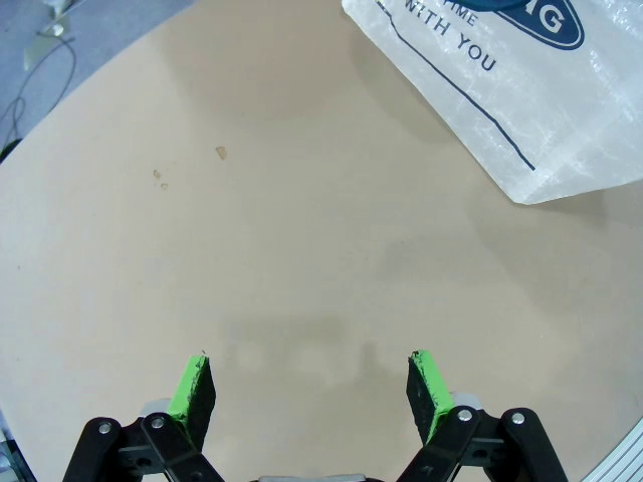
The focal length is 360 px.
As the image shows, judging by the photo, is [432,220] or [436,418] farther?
[432,220]

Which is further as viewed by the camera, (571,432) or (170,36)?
(170,36)

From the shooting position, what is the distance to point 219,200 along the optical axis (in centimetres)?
26.8

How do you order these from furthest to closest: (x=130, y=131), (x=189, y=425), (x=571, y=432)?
1. (x=130, y=131)
2. (x=571, y=432)
3. (x=189, y=425)

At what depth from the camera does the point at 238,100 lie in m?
0.278

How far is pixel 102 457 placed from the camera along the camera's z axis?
0.069 metres

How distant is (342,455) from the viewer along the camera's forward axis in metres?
0.237

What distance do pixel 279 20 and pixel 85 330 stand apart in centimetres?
33.0

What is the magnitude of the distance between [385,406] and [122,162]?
0.972 feet

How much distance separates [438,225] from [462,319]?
0.070 meters

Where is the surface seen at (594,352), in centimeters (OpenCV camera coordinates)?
(21.4, 7.5, 23.1)

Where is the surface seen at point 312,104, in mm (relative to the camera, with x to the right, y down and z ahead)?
(-13, -125, 273)

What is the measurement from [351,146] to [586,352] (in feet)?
0.820

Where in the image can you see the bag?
(563,111)

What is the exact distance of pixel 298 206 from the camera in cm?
26.3

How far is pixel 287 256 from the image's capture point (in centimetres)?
25.9

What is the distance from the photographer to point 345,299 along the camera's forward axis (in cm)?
25.2

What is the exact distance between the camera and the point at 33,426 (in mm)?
253
